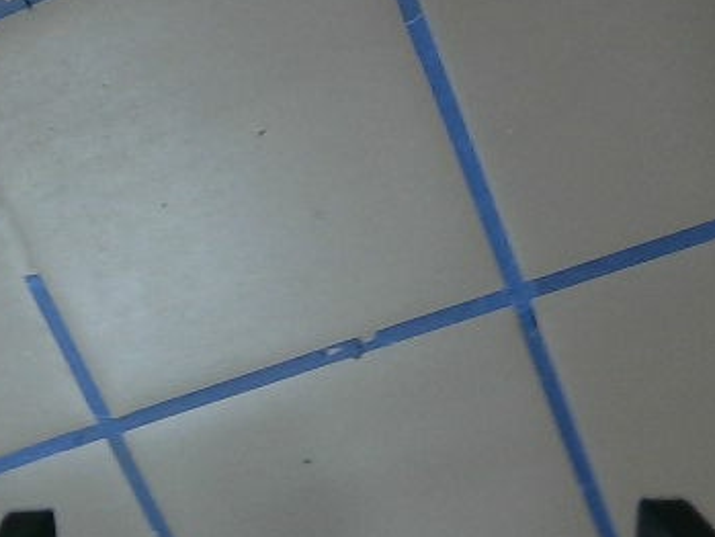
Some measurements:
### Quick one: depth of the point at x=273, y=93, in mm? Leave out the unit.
480

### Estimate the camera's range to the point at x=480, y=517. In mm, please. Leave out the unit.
568

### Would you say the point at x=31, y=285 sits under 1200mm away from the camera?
Yes.

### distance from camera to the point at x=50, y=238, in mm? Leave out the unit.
513

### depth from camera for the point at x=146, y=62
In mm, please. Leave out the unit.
476

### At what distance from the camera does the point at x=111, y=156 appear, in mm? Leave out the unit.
495

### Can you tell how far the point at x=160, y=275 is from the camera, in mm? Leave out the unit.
519

